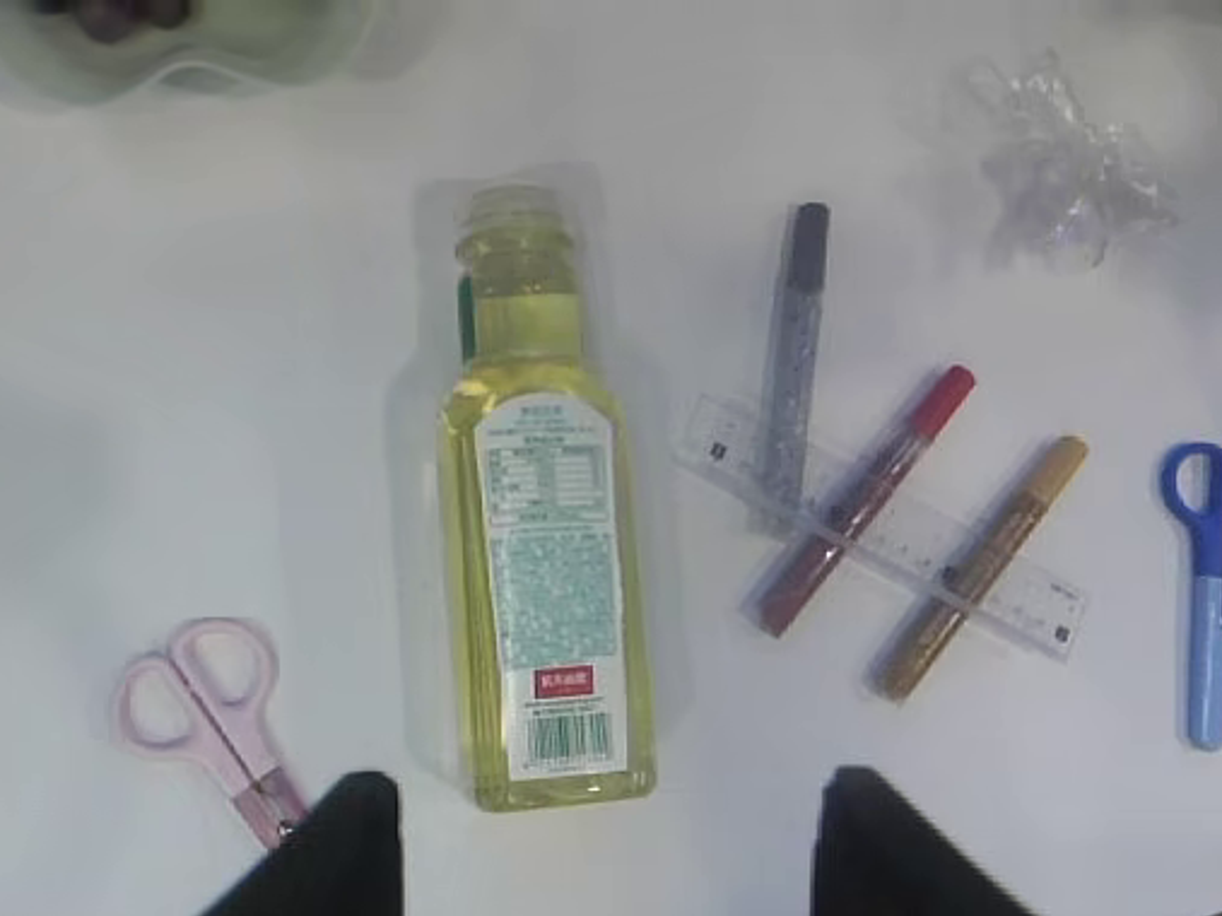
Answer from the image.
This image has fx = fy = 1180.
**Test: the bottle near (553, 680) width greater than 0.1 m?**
No

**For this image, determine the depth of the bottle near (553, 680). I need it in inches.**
14.1 in

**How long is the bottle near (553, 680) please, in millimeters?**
201 mm

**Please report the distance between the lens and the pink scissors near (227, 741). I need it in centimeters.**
39.4 cm

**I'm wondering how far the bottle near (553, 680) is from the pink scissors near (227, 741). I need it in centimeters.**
11.7 cm

